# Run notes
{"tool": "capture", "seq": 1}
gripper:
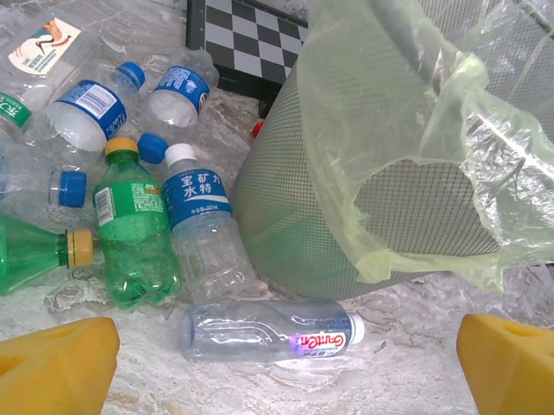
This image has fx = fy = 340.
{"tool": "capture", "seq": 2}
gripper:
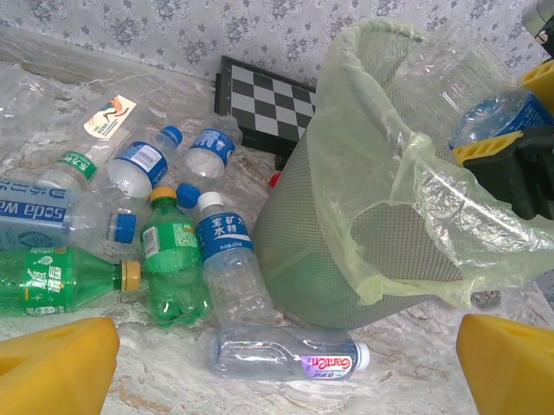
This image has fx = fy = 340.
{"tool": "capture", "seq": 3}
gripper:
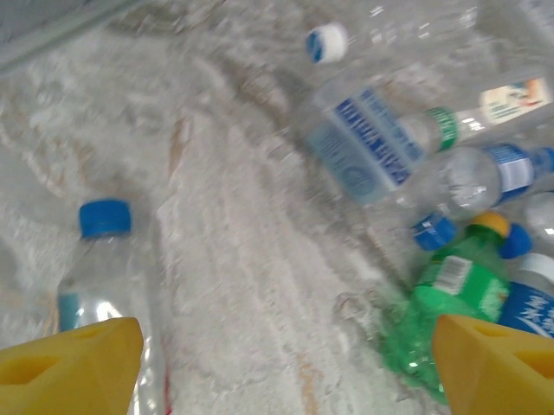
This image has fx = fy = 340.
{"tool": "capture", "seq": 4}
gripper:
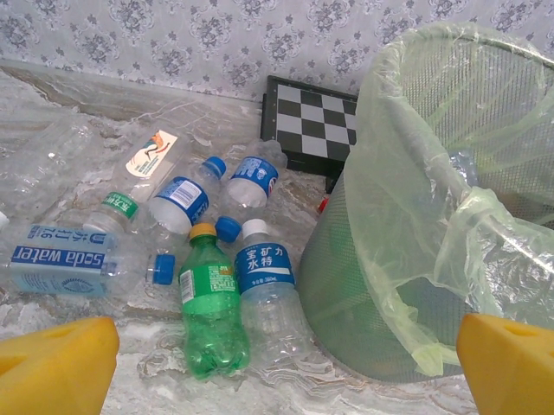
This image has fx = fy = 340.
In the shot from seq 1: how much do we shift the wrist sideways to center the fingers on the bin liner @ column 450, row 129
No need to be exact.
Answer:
right: 6 cm
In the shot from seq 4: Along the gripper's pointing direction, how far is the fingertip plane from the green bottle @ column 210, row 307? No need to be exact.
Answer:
18 cm
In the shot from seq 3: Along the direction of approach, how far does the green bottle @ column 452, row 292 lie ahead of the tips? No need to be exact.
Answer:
13 cm
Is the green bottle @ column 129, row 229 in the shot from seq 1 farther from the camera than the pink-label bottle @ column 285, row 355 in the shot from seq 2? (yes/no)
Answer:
no
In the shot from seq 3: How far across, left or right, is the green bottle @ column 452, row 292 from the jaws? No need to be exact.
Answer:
right: 13 cm
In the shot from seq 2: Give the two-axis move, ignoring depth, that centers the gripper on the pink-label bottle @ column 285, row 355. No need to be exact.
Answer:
right: 0 cm; down: 21 cm
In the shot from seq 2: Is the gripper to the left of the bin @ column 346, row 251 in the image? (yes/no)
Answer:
yes
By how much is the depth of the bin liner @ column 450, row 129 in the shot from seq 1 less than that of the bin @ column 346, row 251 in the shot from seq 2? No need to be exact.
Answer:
15 cm
